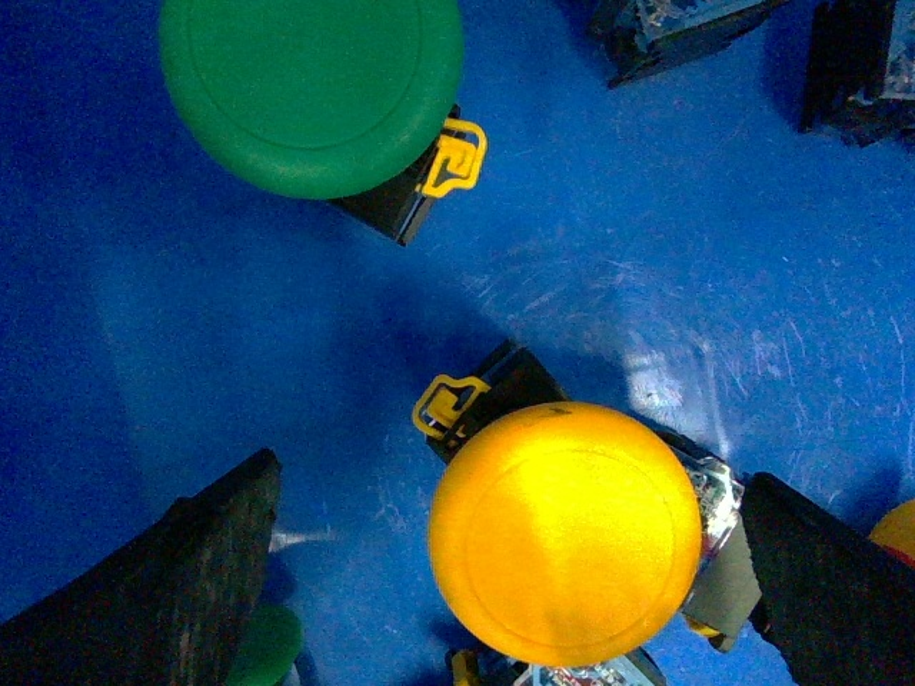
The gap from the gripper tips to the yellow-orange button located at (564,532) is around 2.5 cm.
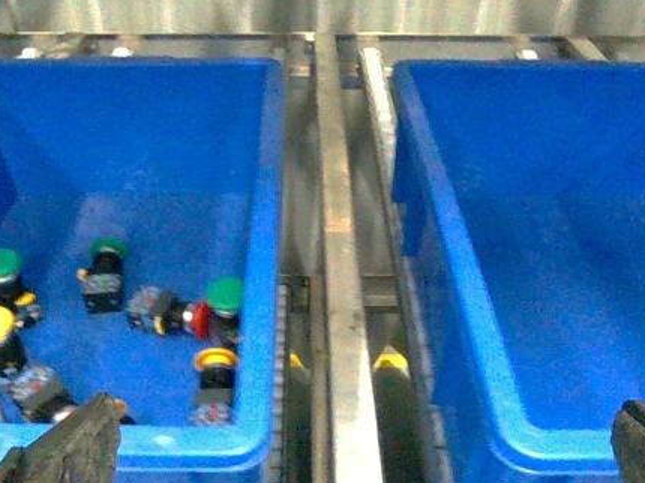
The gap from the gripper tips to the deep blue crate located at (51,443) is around 4.8 cm.
